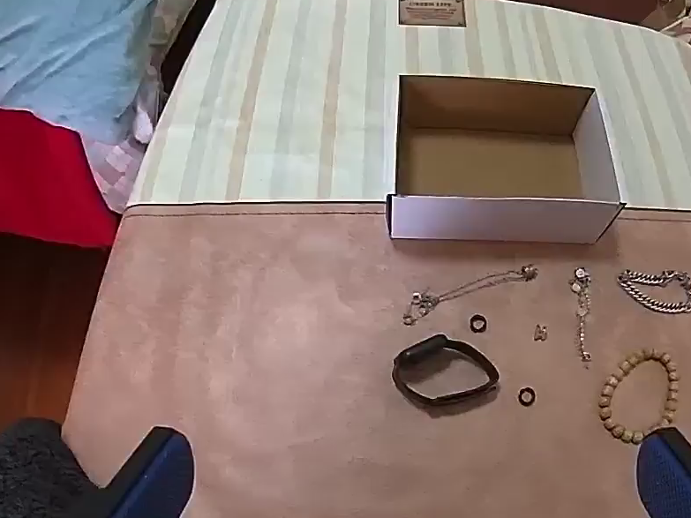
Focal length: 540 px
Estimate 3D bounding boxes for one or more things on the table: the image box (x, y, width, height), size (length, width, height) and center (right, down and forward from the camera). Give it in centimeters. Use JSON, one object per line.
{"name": "white cardboard box", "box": [387, 75, 236, 169], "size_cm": [18.3, 13.7, 7.0], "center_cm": [12.9, -8.4, 43.1]}

